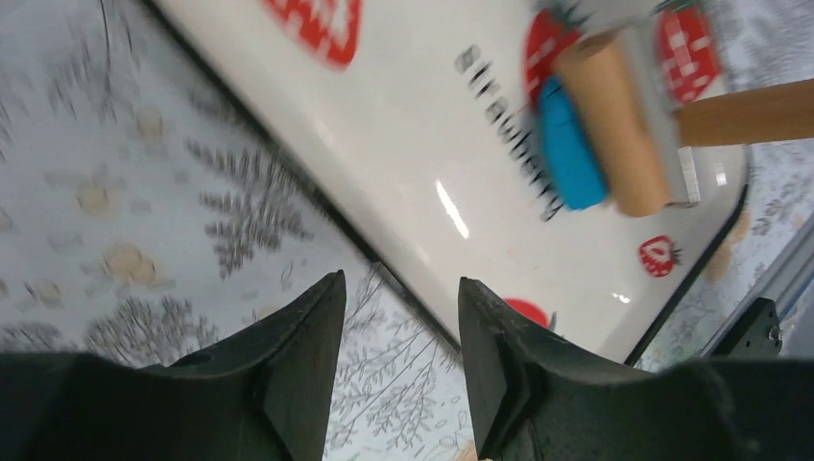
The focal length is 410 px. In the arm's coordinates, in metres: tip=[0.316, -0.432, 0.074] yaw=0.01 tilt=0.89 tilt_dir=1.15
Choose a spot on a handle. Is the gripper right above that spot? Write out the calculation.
Handle: at (764, 114)
Where the gripper would land: (355, 266)
Error right in the picture ≈ 0.145 m
Error up in the picture ≈ 0.068 m
Picture right, in the arm's axes = (cos(yaw), sin(yaw)) = (cos(0.01), sin(0.01)) = (1.000, 0.010)
Picture up, in the arm's axes = (-sin(yaw), cos(yaw)) = (-0.010, 1.000)
Move = error right × picture right + error up × picture up = 0.145 × (1.000, 0.010) + 0.068 × (-0.010, 1.000) = (0.144, 0.069) m
Goal = tip + move = (0.316, -0.432) + (0.144, 0.069) = (0.460, -0.363) m
Distance to move = √(0.144² + 0.069²) = 0.160 m
Lined up (within 0.02 m)? 0.160 ≥ 0.02, so no
